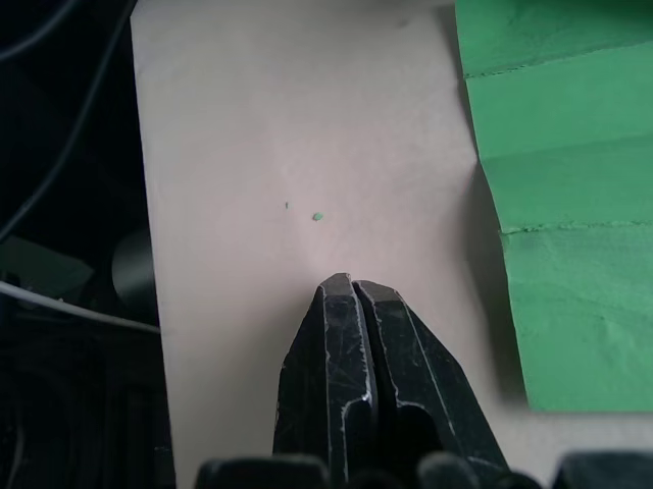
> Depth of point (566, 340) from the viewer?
8.7 cm
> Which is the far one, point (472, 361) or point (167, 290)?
Point (167, 290)
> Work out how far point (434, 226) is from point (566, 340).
4.4 cm
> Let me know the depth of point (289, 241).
12.4 cm
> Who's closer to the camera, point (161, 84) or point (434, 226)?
Point (434, 226)
